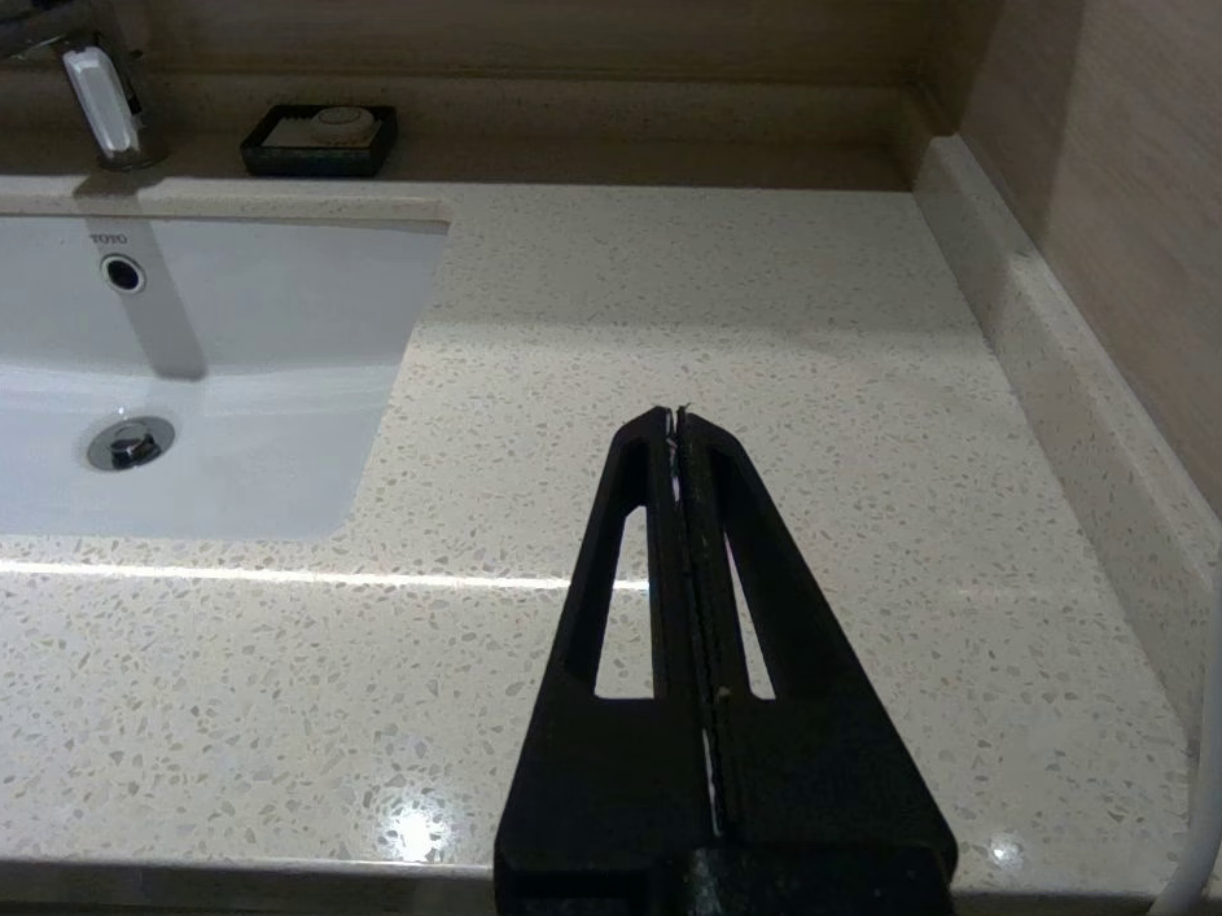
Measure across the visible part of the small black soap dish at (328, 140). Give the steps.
True span ≈ 10.0 cm
Edge pixels: (244, 140), (394, 140)
Span in pixels = 394 - 244 = 150 px
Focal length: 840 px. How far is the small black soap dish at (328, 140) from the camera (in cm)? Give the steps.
Depth = focal length × true span / span in pixels = 840 × 10.0 / 150 = 56.0 cm
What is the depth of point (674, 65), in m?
0.58
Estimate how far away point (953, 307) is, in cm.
44.0
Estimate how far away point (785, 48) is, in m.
0.57
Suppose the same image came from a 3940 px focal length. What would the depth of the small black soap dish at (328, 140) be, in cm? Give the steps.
Depth = focal length × true span / span in pixels = 3940 × 10.0 / 150 = 262.7 cm
